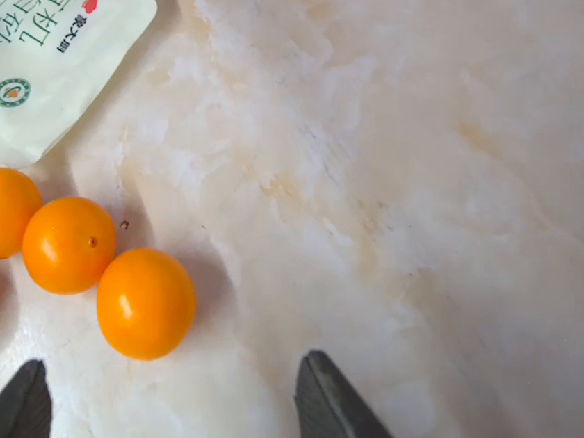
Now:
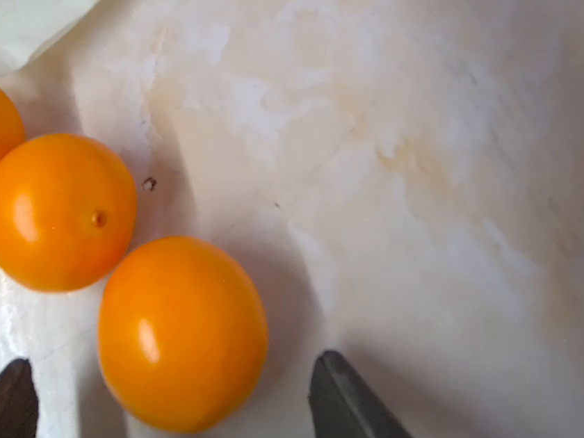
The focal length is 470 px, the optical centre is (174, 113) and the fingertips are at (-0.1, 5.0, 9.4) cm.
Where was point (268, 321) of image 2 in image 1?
[196, 290]
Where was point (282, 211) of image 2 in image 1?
[206, 229]
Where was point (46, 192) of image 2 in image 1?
[60, 230]
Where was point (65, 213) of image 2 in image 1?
[73, 241]
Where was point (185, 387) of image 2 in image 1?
[149, 331]
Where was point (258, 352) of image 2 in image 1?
[188, 306]
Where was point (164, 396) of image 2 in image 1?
[137, 338]
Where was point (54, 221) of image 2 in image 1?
[66, 246]
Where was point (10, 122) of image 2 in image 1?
[33, 195]
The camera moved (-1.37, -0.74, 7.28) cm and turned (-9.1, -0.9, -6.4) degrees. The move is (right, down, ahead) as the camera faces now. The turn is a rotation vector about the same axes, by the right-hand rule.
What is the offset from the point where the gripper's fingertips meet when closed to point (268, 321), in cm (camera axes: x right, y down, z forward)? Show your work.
In image 1: (196, 290)
Lens distortion: small
Corrected for the turn = (196, 290) rotated by (9.1, 0.9, 6.4) degrees = (187, 211)
Shift in y = 211 − 321 = -110 px
Pixels from centre = 211 − 113 = 98 px
Depth = (focal length × move down − pixels from centre × move ahead) / shift = (470 × (-0.74) − 98 × 7.28) / (-110) = (-347.8 − 713.44) / (-110) = -1061.24 / (-110) = 9.6 cm
Right of the camera ≈ 2.0 cm
Down from the camera ≈ 4.0 cm
From the fingertips = (right, down, depth) − fingertips = (2.0, 4.0, 9.6) − (-0.1, 5.0, 9.4) = (2.1, -1.0, 0.2) cm
Between the fingers? maybe
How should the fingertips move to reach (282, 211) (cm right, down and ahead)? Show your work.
In image 1: (206, 229)
Lens distortion: small
Corrected for the turn = (206, 229) rotated by (9.1, 0.9, 6.4) degrees = (204, 156)
Shift in x = 204 − 282 = -78 px
Pixels from centre = 204 − 174 = 30 px
Depth = (focal length × move right − pixels from centre × move ahead) / shift = (470 × (-1.37) − 30 × 7.28) / (-78) = (-643.9 − 218.4) / (-78) = -862.3 / (-78) = 11.1 cm
Right of the camera = (x − centre x) × depth / focal length = (282 − 174) × 11.1 / 470 = 2.6 cm
Down from the camera = (y − centre y) × depth / focal length = (211 − 113) × 11.1 / 470 = 2.3 cm
From the fingertips = (right, down, depth) − fingertips = (2.6, 2.3, 11.1) − (-0.1, 5.0, 9.4) = (2.7, -2.7, 1.7) cm
Between the fingers? no
